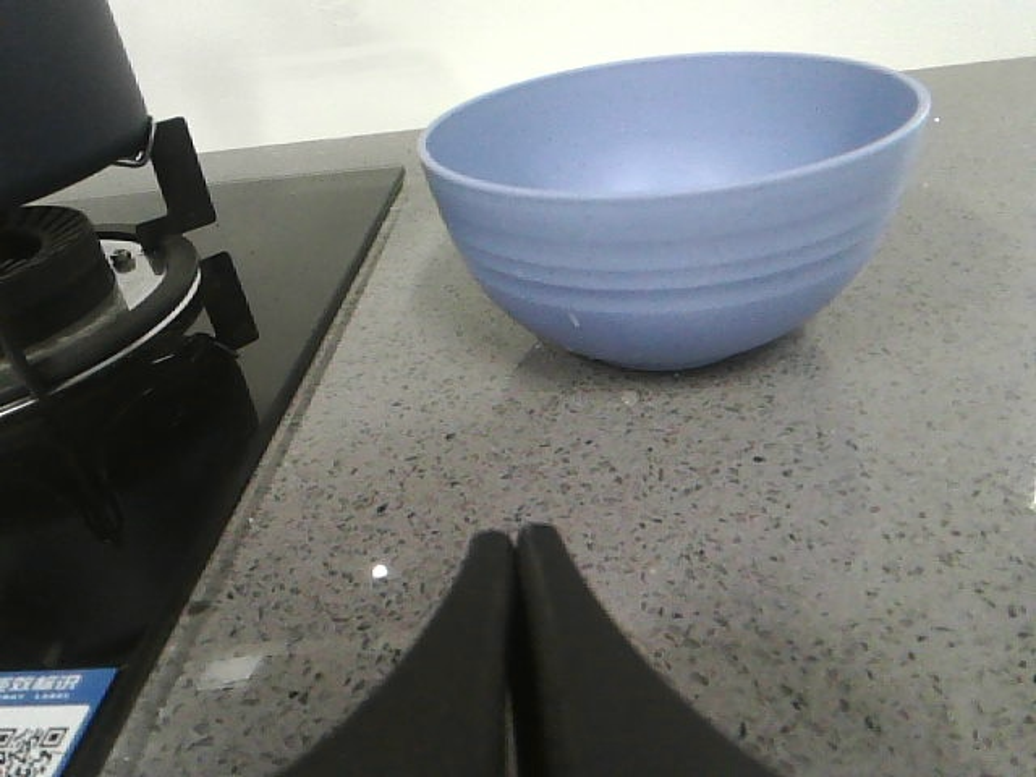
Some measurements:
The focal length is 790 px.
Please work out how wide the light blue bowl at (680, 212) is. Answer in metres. 0.121 m
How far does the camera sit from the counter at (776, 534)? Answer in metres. 0.188 m
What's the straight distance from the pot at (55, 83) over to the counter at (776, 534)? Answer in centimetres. 27.2 cm
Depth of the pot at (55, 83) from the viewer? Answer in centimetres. 27.3 cm
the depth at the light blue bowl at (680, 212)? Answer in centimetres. 18.2 cm
